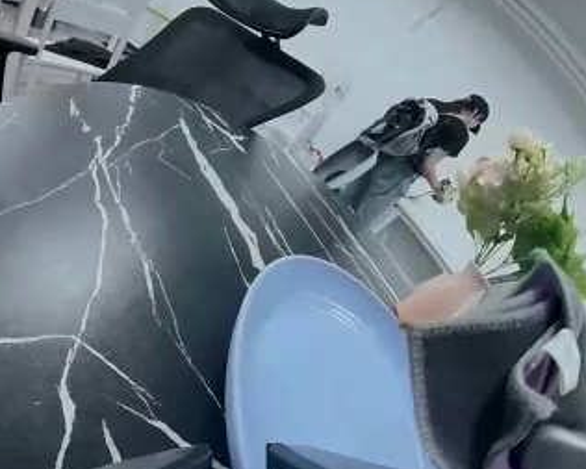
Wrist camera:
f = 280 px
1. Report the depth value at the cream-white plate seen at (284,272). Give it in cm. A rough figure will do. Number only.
no cream-white plate in this image
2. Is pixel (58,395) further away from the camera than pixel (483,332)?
nope
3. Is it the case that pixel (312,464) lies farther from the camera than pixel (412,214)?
nope
